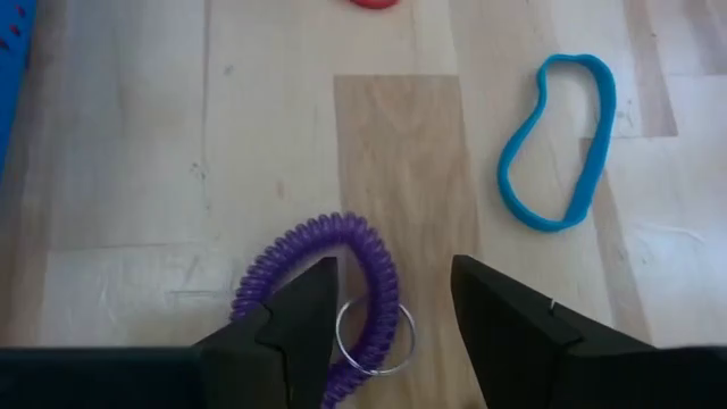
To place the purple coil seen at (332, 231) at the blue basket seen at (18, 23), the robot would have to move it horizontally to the left in the image.
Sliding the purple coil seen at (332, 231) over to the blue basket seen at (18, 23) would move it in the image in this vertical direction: up.
